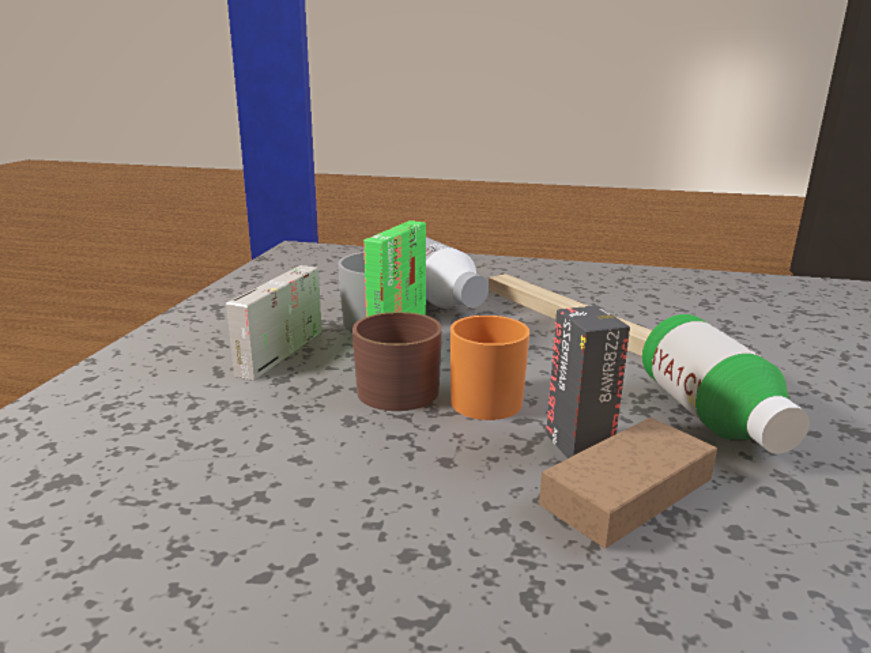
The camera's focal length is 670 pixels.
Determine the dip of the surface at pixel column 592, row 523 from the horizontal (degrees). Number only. 90
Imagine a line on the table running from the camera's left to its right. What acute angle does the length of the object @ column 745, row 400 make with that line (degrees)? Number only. 78
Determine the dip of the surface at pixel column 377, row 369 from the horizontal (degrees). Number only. 89
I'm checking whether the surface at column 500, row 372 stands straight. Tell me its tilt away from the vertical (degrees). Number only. 2
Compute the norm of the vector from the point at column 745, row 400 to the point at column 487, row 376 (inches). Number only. 6.0
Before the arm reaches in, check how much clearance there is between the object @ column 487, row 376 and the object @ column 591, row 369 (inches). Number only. 1.1
